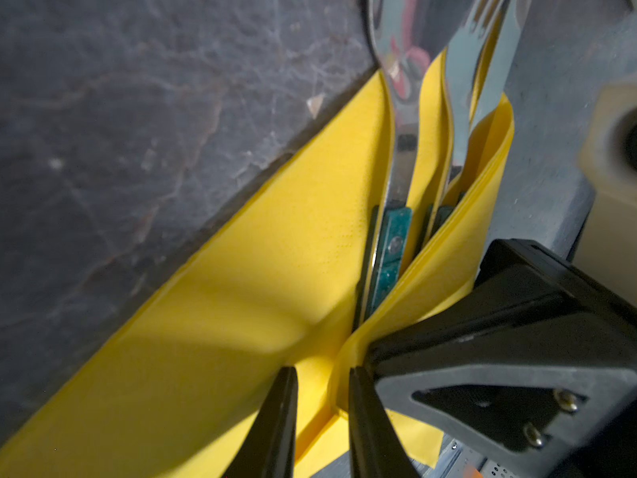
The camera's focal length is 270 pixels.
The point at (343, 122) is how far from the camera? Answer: 73 millimeters
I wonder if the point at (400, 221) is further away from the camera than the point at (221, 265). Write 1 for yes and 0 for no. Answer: 1
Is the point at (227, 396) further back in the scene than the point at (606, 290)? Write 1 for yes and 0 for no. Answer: 0
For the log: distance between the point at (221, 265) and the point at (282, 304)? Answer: 25 millimeters
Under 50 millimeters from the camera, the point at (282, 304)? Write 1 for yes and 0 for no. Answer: 0
